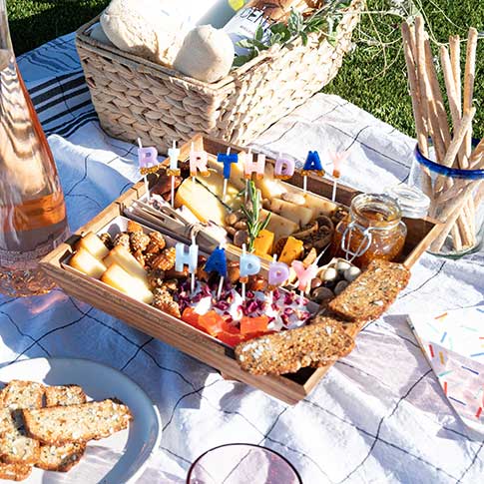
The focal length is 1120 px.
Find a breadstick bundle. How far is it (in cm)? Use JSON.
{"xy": [447, 135], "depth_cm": 115.2}
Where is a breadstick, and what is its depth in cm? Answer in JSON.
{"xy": [427, 91], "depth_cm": 114.3}
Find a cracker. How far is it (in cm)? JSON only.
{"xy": [295, 348], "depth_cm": 93.5}
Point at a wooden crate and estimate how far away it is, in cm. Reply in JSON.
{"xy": [188, 332], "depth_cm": 95.9}
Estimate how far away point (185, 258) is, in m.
0.987
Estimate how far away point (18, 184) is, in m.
1.058
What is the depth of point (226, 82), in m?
1.202
